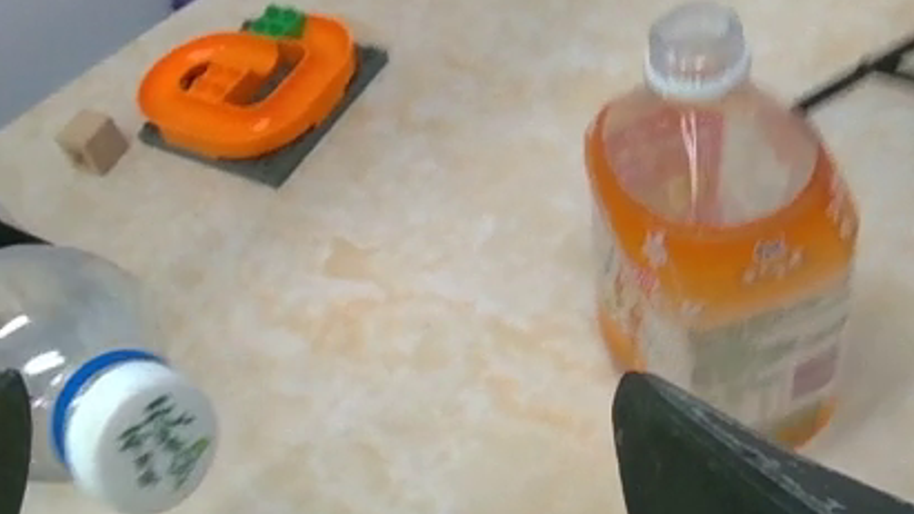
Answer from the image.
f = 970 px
### With +z pointing forward from the camera, does the bottle at x=726, y=225 have the lesser z coordinate compared with the white cap at x=143, y=421?
no

### Shifting the white cap at x=143, y=421 which way, left or right in the camera view, would widen the horizontal gap between it and the bottle at x=726, y=225?
left

### Which way would a fan aimed from the white cap at x=143, y=421 at the bottle at x=726, y=225 push the air, right or left as seen by the camera?
right

### Would `dist(the white cap at x=143, y=421) > dist(the bottle at x=726, y=225)` evaluate to true, with dist measured from the camera?
no

